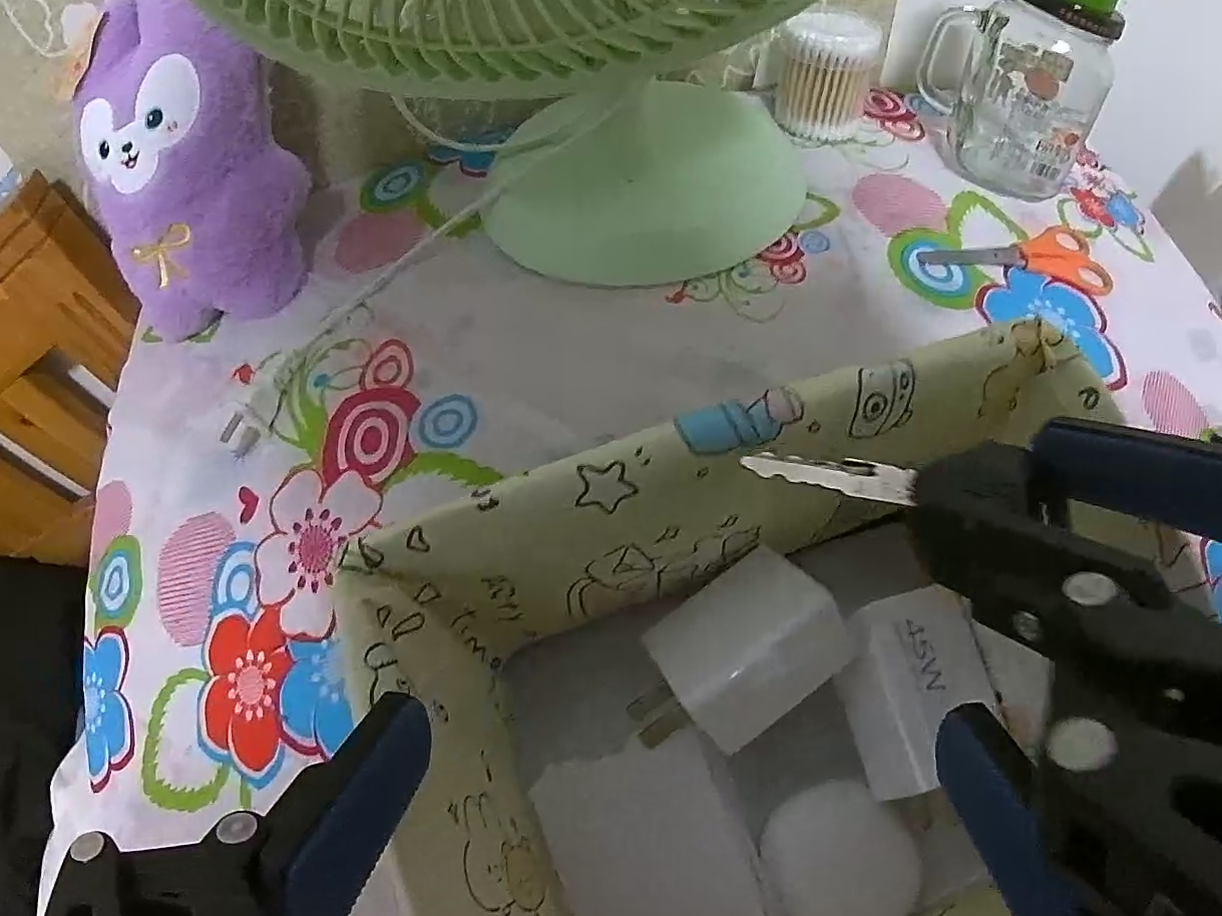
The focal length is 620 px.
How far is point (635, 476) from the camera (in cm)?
12.7
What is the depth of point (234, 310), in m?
0.262
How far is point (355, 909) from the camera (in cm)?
17.2
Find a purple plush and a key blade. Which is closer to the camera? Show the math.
Purple plush: pixel (196, 191), depth ≈ 19.6 cm
Key blade: pixel (853, 477), depth ≈ 12.0 cm
Comparison: 12.0 < 19.6
Answer: key blade
